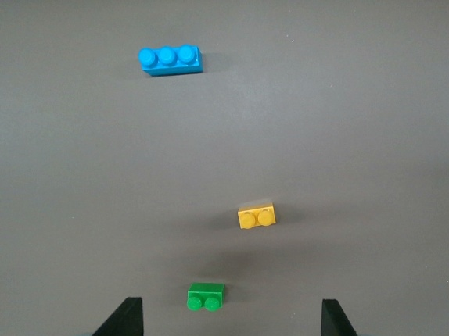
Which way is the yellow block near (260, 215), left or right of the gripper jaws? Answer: right
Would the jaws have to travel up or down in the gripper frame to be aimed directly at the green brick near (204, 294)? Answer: down
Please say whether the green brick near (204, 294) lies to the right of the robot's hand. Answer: No.
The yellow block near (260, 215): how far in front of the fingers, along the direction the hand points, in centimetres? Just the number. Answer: 34.9
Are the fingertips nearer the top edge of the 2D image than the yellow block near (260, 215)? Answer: No.
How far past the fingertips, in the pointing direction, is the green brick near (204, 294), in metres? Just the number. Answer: 0.371
